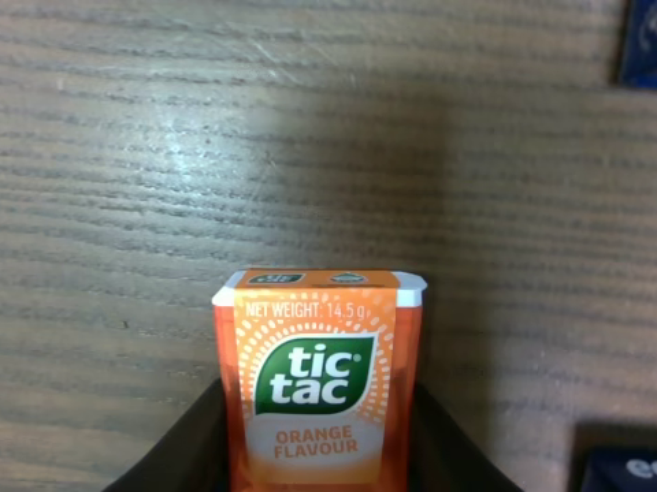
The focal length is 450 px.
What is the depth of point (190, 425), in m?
0.08
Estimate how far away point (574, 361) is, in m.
0.10
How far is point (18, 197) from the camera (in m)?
0.09
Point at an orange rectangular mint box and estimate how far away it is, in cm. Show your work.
Pixel: (316, 327)
Opposite edges: (222, 380), (414, 380)
Apparent size = 414 - 222 = 192 px
True size: about 3.4 cm
Distance = focal length * true size / apparent size = 450 * 3.4 / 192 = 8.0 cm
